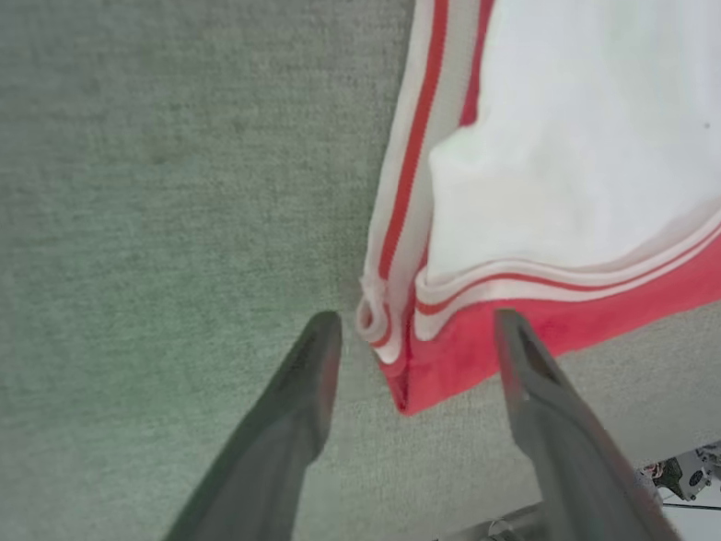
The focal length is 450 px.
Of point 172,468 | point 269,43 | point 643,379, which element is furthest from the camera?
point 643,379

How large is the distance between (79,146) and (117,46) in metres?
0.021

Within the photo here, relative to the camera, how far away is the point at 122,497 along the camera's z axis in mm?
130

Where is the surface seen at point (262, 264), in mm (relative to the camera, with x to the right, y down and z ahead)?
(-23, -2, 115)

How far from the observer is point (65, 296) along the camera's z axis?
10.8cm

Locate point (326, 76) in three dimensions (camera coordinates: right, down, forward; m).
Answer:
(-0.007, -0.043, 0.103)

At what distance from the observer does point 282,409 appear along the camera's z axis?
0.265 feet

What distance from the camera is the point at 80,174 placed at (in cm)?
10.0

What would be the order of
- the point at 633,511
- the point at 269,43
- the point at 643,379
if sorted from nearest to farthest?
the point at 633,511 → the point at 269,43 → the point at 643,379

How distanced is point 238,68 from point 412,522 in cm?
15.5

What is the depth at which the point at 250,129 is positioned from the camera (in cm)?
10.3

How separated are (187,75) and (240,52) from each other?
1.2cm

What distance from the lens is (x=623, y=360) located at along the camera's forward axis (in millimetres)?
161

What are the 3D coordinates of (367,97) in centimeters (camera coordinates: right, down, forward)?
(0.2, -4.0, 10.6)

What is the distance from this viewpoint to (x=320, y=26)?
0.325ft

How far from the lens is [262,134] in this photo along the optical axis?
0.104 meters

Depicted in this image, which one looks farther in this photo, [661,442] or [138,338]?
[661,442]

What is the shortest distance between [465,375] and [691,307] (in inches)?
3.56

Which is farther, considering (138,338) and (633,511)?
(138,338)

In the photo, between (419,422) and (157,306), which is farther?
(419,422)

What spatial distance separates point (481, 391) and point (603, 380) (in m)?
0.056

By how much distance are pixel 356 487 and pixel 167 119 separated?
4.74 inches

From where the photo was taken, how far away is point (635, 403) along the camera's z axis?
0.175 meters
